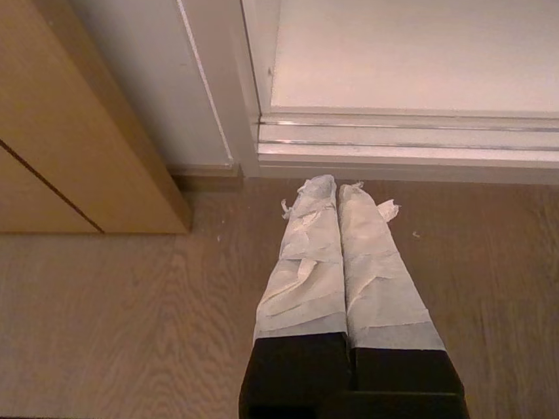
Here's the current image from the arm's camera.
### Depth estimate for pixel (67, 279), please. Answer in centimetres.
75.5 centimetres.

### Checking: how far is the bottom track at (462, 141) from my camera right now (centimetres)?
74.1 centimetres.

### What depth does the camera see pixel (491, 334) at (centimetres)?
66.4 centimetres.

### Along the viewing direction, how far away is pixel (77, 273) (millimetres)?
758 millimetres.

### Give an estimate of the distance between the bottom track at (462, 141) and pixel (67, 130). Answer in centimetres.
61.9 centimetres.

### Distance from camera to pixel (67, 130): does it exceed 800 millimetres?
Nope.

